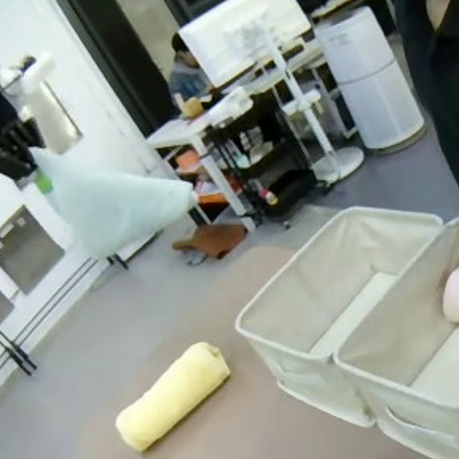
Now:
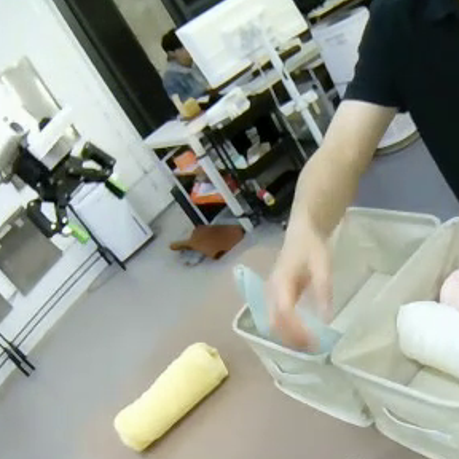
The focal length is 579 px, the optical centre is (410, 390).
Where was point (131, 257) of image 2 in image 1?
[133, 256]
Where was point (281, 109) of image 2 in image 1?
[283, 108]
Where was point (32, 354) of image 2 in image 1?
[34, 353]
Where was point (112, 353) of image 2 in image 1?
[114, 352]
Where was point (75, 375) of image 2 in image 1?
[77, 374]
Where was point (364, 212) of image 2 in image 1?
[366, 212]
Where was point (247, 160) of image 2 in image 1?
[250, 159]
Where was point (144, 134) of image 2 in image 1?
[146, 133]
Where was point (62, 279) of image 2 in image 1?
[65, 279]
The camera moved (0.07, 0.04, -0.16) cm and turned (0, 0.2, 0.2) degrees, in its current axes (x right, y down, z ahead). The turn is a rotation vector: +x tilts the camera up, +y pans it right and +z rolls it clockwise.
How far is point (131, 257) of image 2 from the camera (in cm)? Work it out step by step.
In image 1: (133, 256)
Lens distortion: too large to triangulate
Depth ≈ 385.7 cm
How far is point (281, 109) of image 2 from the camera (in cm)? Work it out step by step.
In image 1: (283, 108)
Lens distortion: too large to triangulate
Depth ≈ 297.3 cm
